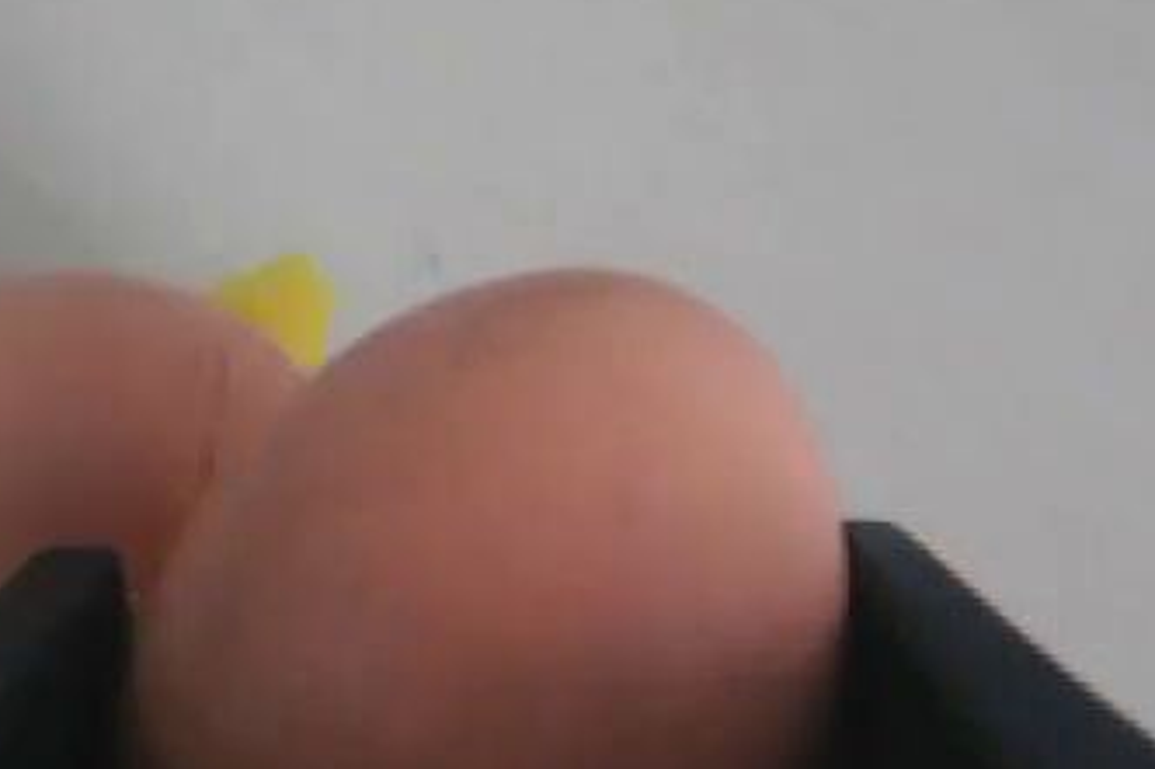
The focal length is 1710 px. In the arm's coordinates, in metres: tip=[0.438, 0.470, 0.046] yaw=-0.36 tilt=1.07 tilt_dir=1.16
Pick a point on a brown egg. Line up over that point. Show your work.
Brown egg: at (513, 464)
Going straight down, the gripper lands at: (462, 668)
Gap right in the image ≈ -0.001 m
Gap up in the image ≈ -0.001 m
Image right, in the arm's axes = (cos(yaw), sin(yaw)) = (cos(-0.36), sin(-0.36)) = (0.936, -0.352)
Image up, in the arm's axes = (-sin(yaw), cos(yaw)) = (0.352, 0.936)
Move = gap right × image right + gap up × image up = -0.001 × (0.936, -0.352) + (-0.001) × (0.352, 0.936) = (-0.001, -0.001) m
New position = tip + move = (0.438, 0.470) + (-0.001, -0.001) = (0.437, 0.469) m
Distance to move = √((-0.001)² + (-0.001)²) = 0.001 m
Already lined up (within 0.02 m)? 0.001 < 0.02, so yes
